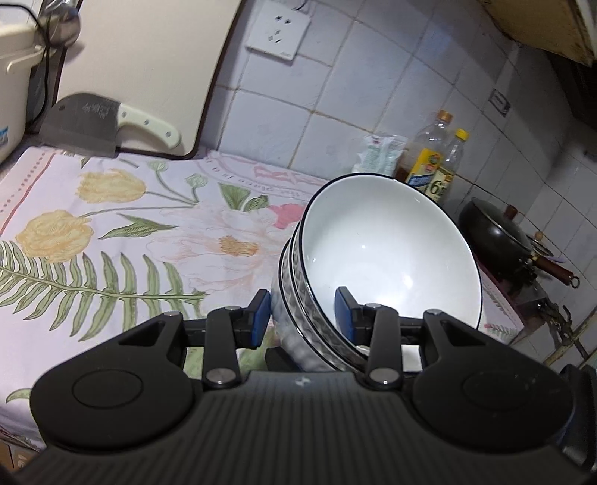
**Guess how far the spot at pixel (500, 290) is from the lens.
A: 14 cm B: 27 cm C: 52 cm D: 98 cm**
C

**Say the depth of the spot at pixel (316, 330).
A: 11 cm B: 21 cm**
A

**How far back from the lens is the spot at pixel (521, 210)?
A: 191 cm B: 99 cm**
B

